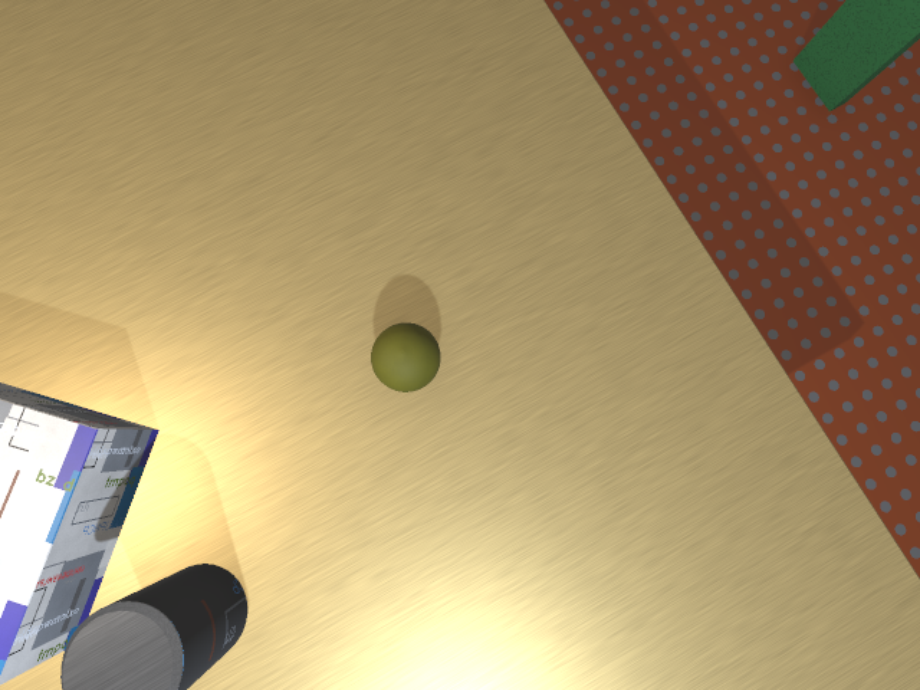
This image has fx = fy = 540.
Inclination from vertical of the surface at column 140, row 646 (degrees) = 90°
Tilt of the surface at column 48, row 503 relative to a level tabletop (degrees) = 0°
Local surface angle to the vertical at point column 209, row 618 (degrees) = 0°
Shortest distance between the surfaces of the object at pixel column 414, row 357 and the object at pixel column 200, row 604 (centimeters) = 19.4 cm
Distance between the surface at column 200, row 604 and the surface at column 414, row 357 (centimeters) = 22.6 cm
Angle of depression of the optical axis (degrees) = 80°
